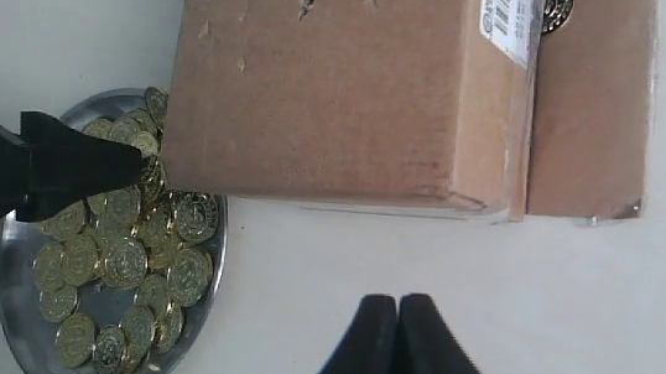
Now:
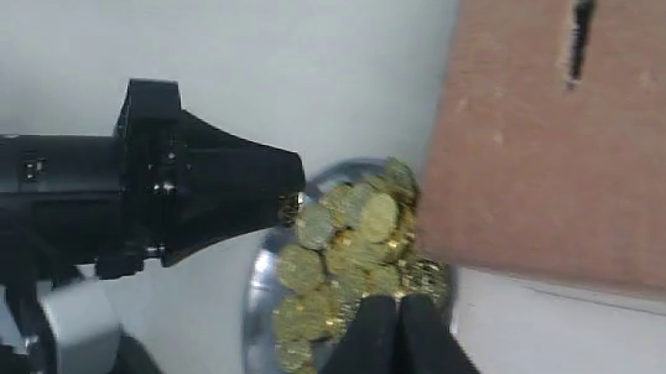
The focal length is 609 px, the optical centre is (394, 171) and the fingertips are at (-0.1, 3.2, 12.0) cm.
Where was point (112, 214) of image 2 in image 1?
out of view
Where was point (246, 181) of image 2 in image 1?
out of view
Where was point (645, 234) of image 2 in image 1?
[367, 149]
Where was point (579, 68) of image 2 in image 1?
out of view
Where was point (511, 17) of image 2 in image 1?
out of view
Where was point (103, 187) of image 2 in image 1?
out of view
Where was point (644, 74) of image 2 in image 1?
out of view
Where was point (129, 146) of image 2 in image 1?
out of view
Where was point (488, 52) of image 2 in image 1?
out of view
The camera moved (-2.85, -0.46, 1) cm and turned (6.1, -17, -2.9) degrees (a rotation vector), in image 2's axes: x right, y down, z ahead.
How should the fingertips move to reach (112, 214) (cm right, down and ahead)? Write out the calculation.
In image 1: out of view, so can't triangulate
Depth by eye ≈ 27.7 cm
Right of the camera = (x − centre x) × depth / focal length = (112 − 394) × 27.7 / 609 = -12.8 cm
Down from the camera = (y − centre y) × depth / focal length = (214 − 171) × 27.7 / 609 = 2.0 cm
Offset = (right, down, depth) − fingertips = (-12.8, 2.0, 27.7) − (-0.1, 3.2, 12.0) = (-12.7, -1.2, 15.7) cm
Would closing now pinch that exact spot? no
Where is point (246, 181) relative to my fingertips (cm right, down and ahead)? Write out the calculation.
In image 1: out of view, so can't triangulate
Depth by eye ≈ 30.7 cm
Right of the camera = (x − centre x) × depth / focal length = (246 − 394) × 30.7 / 609 = -7.5 cm
Down from the camera = (y − centre y) × depth / focal length = (181 − 171) × 30.7 / 609 = 0.5 cm
Offset = (right, down, depth) − fingertips = (-7.5, 0.5, 30.7) − (-0.1, 3.2, 12.0) = (-7.4, -2.7, 18.7) cm
Would closing now pinch that exact spot? no
